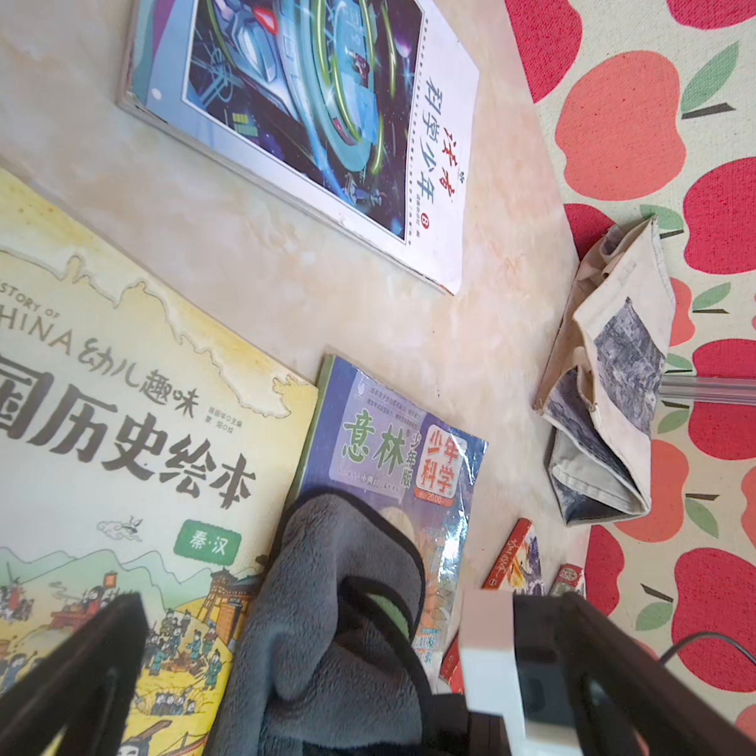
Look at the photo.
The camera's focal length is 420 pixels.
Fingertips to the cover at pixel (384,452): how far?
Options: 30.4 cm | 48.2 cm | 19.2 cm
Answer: 19.2 cm
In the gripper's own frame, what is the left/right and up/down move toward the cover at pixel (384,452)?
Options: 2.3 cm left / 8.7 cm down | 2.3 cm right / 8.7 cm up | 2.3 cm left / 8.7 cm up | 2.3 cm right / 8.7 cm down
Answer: 2.3 cm right / 8.7 cm down
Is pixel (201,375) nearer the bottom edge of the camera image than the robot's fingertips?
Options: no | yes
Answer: no
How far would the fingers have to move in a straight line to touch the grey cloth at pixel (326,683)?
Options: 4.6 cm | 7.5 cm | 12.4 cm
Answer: 12.4 cm
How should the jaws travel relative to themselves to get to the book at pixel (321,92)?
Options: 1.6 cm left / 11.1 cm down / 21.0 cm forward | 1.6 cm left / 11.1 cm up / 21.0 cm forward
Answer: 1.6 cm left / 11.1 cm up / 21.0 cm forward
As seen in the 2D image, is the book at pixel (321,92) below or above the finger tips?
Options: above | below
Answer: above
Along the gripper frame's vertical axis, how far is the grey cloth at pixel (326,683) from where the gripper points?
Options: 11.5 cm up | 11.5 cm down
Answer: 11.5 cm down
